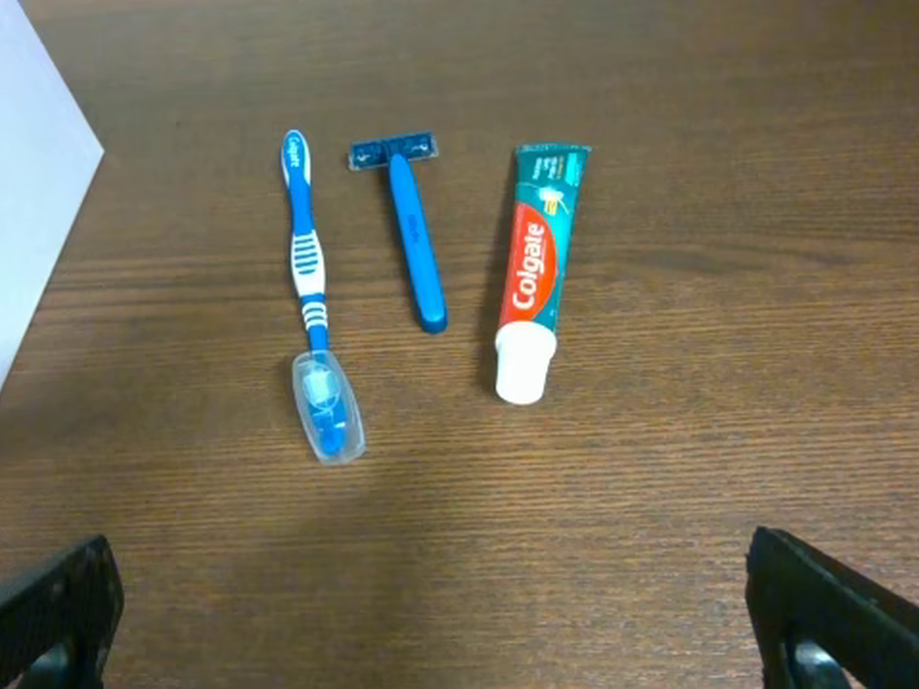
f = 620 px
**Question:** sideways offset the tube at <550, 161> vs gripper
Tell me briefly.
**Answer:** 2.4 inches to the right, roughly.

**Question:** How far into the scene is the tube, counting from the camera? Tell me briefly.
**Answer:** 11.2 inches.

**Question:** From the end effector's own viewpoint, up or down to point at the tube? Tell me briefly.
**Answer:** Up in the wrist-cam view.

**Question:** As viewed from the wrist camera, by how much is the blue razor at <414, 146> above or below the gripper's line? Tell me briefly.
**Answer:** Around 1.3 inches up, I think.

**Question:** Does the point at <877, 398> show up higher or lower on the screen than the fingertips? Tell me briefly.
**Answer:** In the shot, the point at <877, 398> appears higher than the fingertips.

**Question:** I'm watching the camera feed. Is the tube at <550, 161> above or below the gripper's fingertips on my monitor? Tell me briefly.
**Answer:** In the photo, the tube at <550, 161> is above the gripper's fingertips.

